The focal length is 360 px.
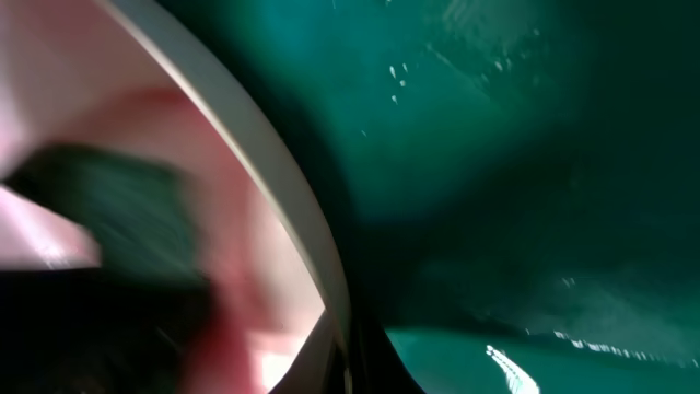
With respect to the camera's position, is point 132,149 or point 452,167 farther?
point 132,149

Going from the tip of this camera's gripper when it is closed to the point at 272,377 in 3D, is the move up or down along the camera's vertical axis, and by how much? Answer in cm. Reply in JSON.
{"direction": "down", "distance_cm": 2.5}

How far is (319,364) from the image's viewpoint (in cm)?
6.2

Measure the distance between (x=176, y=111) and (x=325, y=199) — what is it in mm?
44

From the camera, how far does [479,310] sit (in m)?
0.082

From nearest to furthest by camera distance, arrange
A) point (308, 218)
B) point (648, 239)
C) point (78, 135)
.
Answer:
point (648, 239) < point (308, 218) < point (78, 135)

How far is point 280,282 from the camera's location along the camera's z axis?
0.332 ft

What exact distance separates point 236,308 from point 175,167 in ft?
0.155

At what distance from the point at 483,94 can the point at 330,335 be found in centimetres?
5.5

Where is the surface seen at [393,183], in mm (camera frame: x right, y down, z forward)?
(10, -3, 76)

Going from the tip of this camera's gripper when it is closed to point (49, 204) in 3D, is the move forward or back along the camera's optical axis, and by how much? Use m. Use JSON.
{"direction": "forward", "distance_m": 0.026}

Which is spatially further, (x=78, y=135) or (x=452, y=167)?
(x=78, y=135)

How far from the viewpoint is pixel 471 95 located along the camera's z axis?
2.39 inches

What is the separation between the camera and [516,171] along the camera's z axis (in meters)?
0.063

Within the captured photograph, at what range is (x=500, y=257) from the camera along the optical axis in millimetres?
73

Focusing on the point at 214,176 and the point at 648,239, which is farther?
the point at 214,176

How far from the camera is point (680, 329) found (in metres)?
0.063

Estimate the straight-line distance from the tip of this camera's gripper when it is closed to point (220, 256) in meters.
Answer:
0.043

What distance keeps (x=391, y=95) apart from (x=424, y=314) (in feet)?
0.183

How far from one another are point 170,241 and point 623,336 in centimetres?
11.7

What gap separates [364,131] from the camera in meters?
0.073

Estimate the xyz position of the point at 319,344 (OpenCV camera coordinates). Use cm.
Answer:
(-0.5, 2.9, 7.0)

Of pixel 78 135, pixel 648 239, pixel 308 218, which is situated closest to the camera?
pixel 648 239

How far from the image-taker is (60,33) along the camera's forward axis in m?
0.092

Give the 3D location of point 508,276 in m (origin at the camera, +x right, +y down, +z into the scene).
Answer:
(0.034, 0.017, 0.074)

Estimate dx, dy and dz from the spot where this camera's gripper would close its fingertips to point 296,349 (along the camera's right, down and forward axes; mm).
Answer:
(-15, 13, 15)
